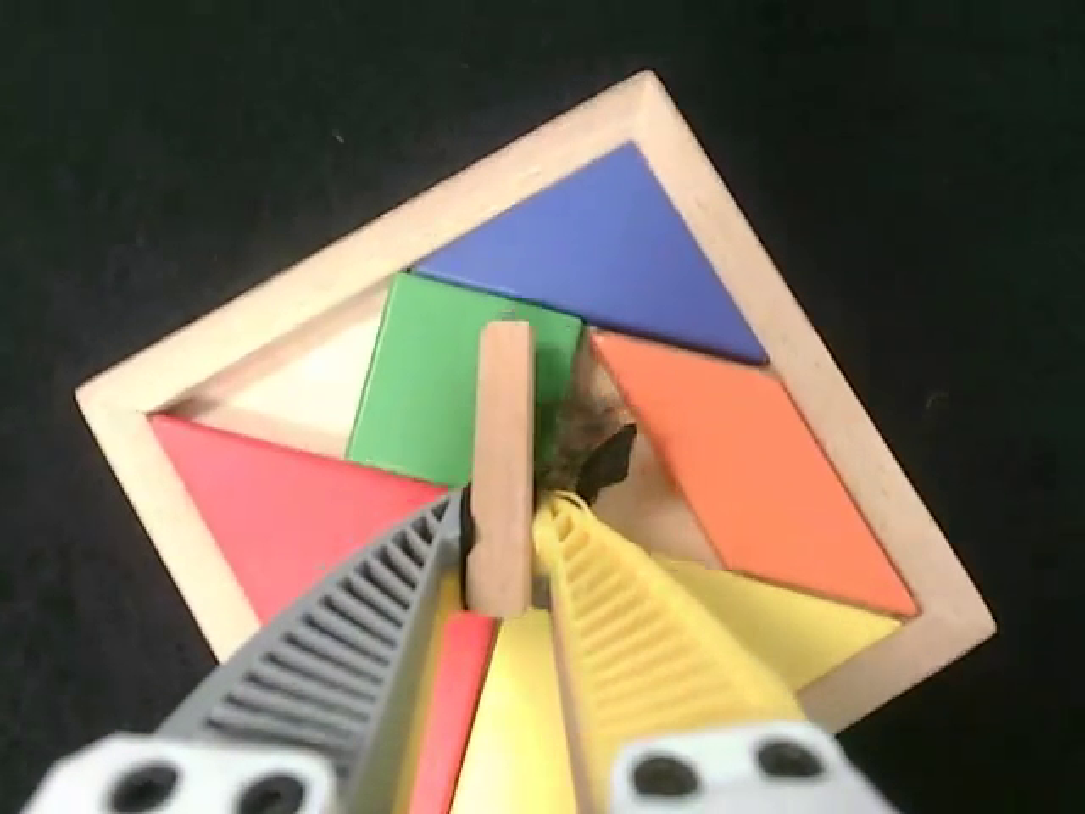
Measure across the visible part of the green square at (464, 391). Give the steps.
Real size ≈ 3.5 cm
Edge pixels: (440, 483), (490, 293)
Size in the image = √((490 − 440)² + (483 − 293)²) = 196 px
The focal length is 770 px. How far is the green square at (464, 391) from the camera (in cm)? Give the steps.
Distance = focal length × real size / size in the image = 770 × 3.5 / 196 = 13.8 cm
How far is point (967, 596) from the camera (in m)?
0.140
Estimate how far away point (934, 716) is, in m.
0.141
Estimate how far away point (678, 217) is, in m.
0.144
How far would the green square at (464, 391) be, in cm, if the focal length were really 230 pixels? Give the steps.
Distance = focal length × real size / size in the image = 230 × 3.5 / 196 = 4.1 cm
